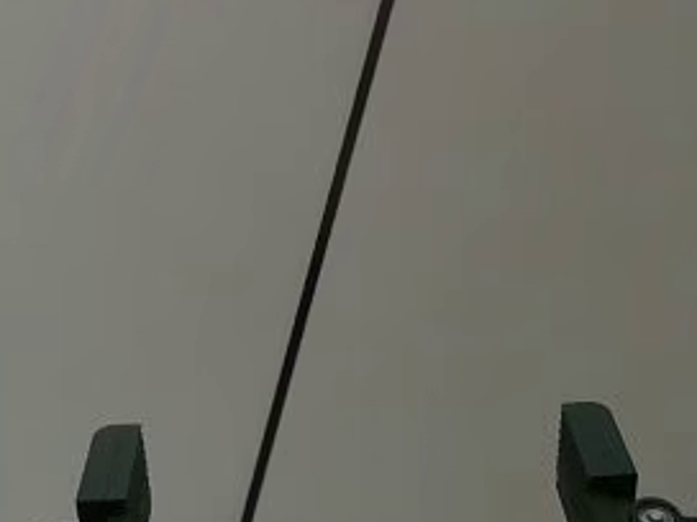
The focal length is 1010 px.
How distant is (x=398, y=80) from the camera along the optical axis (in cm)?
30.8

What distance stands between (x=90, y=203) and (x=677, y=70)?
0.619 ft

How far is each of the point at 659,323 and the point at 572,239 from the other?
40mm

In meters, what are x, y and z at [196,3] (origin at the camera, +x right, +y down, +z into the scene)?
(-0.047, -0.079, 0.304)

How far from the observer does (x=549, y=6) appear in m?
0.299

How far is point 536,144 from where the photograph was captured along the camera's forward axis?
0.313m

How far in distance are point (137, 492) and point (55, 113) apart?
0.193 m

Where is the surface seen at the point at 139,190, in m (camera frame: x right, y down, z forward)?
(-0.067, -0.023, 0.323)

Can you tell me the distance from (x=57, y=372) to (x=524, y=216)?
16.4cm

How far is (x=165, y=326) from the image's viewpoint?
337mm

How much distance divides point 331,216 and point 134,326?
0.076 meters

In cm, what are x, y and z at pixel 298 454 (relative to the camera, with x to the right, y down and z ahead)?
(-1.7, 6.5, 35.1)

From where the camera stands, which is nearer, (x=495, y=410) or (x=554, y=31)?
(x=554, y=31)

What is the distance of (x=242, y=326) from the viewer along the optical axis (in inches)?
13.23

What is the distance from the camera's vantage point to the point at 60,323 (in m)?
0.339

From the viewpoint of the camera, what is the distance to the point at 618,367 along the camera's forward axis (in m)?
0.335

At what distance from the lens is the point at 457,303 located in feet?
1.084

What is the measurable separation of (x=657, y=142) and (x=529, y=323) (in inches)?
2.79

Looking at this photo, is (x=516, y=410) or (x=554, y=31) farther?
(x=516, y=410)

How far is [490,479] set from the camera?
13.80 inches

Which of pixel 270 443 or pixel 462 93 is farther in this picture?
pixel 270 443
